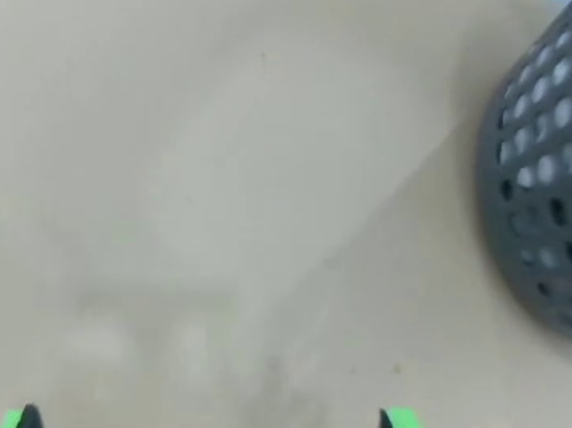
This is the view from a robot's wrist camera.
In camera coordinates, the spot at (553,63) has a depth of 9.9 inches.
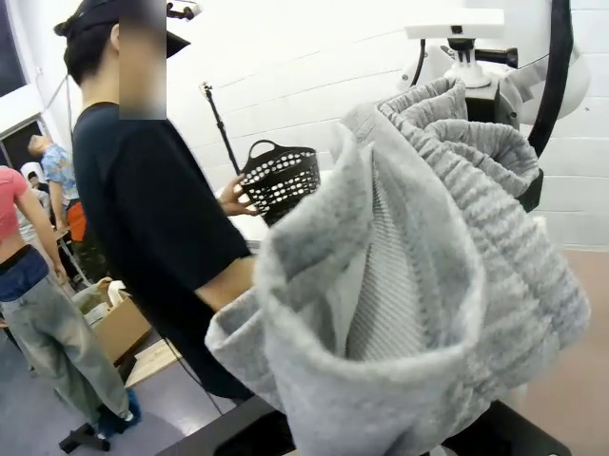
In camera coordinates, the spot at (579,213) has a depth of 51.0 inches.
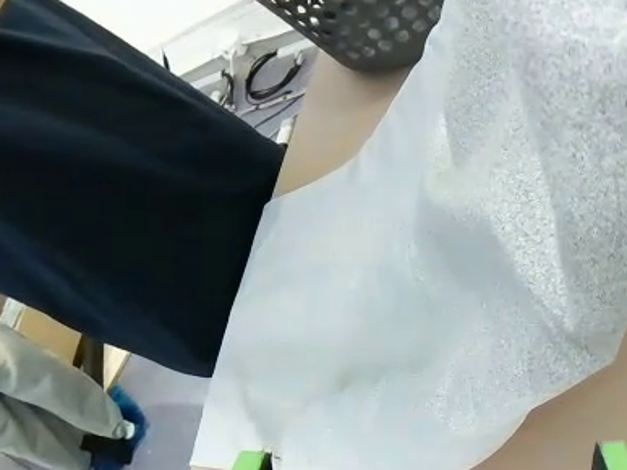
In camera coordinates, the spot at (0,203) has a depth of 18.1 inches.
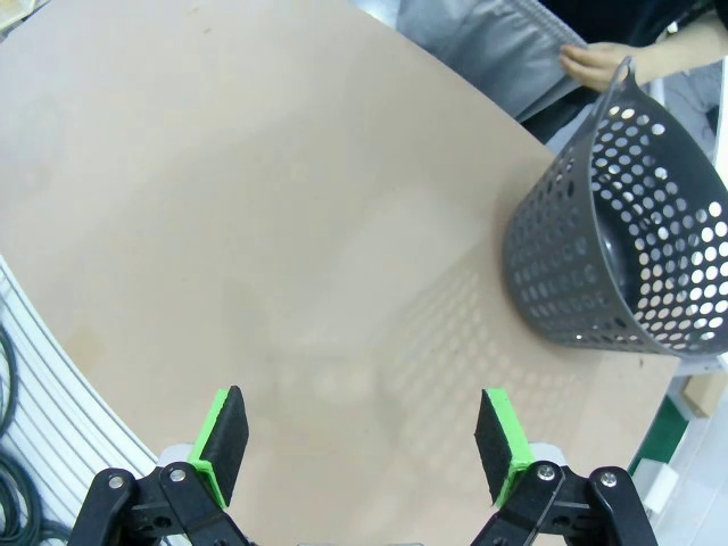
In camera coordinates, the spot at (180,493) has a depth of 3.1 inches.
